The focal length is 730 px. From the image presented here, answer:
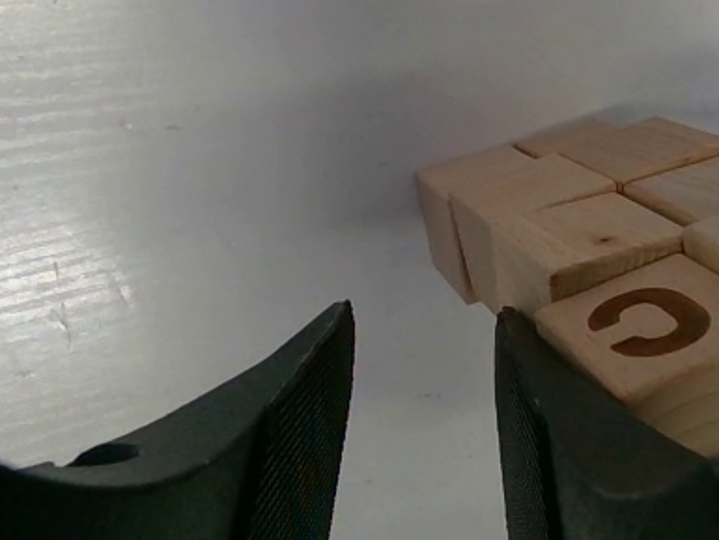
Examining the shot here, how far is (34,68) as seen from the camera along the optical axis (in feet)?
0.582

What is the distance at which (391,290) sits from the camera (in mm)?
217

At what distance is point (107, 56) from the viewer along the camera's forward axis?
0.588 ft

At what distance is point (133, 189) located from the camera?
192 mm

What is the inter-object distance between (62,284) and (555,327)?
0.440ft

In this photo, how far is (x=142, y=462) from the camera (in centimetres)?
7.5

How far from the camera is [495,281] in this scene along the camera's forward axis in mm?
156

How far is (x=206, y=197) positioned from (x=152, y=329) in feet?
0.131

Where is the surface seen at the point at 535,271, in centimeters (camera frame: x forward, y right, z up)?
(12.9, 3.2, 0.0)

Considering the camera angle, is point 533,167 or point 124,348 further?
point 124,348

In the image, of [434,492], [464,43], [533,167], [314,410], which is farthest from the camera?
[434,492]

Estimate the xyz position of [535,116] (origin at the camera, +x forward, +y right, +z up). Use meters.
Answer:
(0.205, 0.051, 0.044)

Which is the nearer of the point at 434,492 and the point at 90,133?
the point at 90,133

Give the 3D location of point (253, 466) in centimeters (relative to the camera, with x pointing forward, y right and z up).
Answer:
(8.5, -1.2, -2.2)

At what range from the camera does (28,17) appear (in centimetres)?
17.3

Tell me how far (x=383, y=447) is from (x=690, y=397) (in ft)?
0.483

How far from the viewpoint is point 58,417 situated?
21.0 centimetres

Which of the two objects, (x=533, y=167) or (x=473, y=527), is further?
(x=473, y=527)

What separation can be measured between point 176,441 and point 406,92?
13.4 cm

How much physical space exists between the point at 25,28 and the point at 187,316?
0.081m

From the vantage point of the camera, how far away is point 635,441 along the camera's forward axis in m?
0.078

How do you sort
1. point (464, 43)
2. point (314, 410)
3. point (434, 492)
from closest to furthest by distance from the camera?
point (314, 410)
point (464, 43)
point (434, 492)

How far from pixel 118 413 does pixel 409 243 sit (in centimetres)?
9.3
